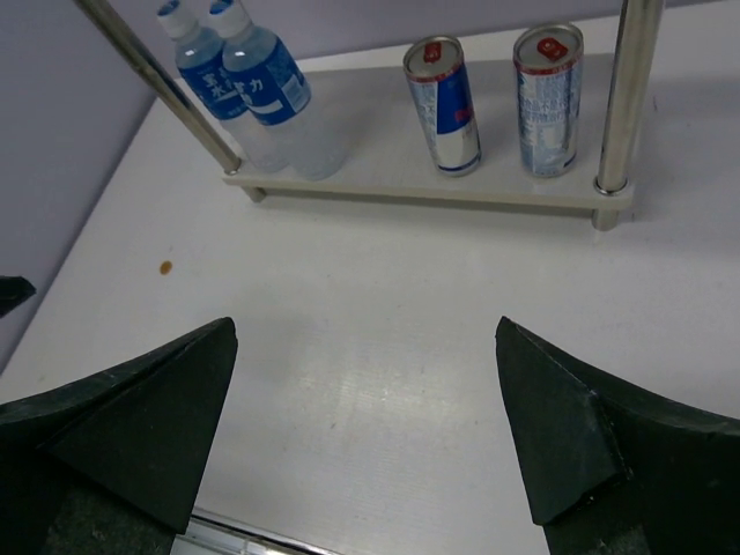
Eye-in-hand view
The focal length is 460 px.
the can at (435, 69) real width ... 0.05 m.
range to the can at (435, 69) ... 0.38 m.
